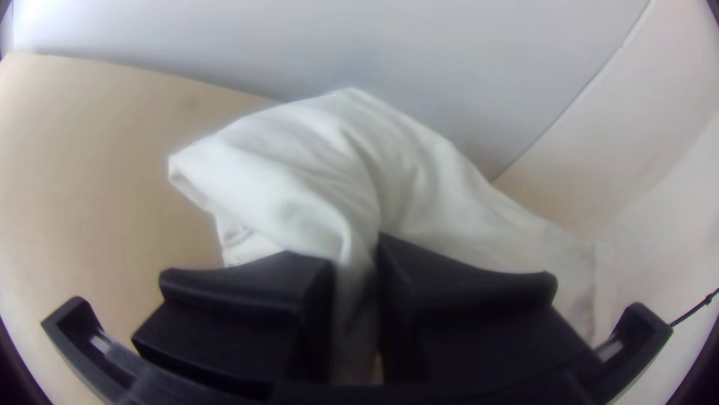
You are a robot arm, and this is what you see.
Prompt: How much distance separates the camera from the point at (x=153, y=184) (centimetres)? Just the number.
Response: 17.6

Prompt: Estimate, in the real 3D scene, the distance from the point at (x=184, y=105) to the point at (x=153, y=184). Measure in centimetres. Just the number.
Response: 10.4

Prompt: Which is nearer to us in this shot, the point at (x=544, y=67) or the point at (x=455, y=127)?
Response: point at (x=544, y=67)

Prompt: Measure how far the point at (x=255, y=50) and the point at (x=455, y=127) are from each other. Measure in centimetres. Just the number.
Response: 37.3

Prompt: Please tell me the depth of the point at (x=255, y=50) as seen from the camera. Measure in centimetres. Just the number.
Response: 33.8

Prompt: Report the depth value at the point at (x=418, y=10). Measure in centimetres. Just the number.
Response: 29.2

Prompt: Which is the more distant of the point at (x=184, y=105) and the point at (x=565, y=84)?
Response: point at (x=565, y=84)

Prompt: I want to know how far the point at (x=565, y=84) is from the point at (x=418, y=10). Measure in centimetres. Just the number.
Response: 32.3

